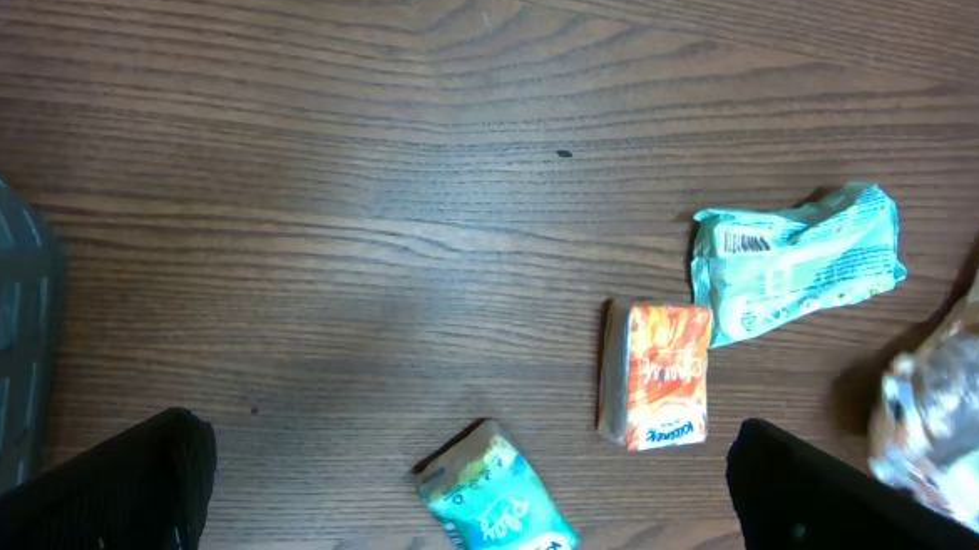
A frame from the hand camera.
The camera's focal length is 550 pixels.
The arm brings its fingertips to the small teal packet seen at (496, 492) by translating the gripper fourteen millimetres to the right, one hundred forty millimetres down and one hundred seven millimetres forward.
